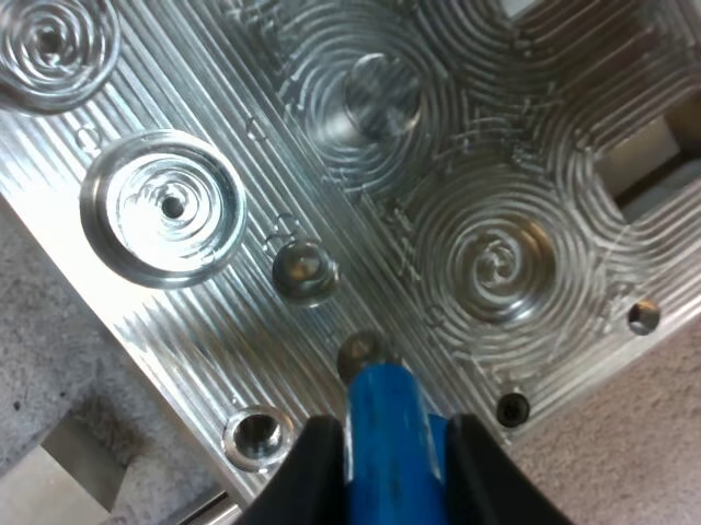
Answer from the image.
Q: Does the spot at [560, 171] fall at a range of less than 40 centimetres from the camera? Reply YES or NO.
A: YES
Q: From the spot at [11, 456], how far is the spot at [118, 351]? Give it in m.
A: 0.088
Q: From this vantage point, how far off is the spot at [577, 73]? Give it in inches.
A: 7.2
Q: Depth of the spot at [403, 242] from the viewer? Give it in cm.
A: 18.2
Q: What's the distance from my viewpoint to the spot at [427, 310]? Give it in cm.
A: 18.6
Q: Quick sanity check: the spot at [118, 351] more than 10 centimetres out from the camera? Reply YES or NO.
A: YES
